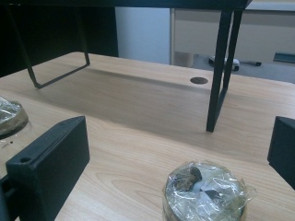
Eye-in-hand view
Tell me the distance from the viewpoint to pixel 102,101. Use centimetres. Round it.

about 58 centimetres

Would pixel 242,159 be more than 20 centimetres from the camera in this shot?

yes

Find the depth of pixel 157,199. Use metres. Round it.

about 0.30 metres

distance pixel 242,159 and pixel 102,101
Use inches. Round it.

about 15 inches

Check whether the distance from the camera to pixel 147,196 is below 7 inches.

no

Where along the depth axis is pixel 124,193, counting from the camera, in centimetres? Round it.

about 31 centimetres

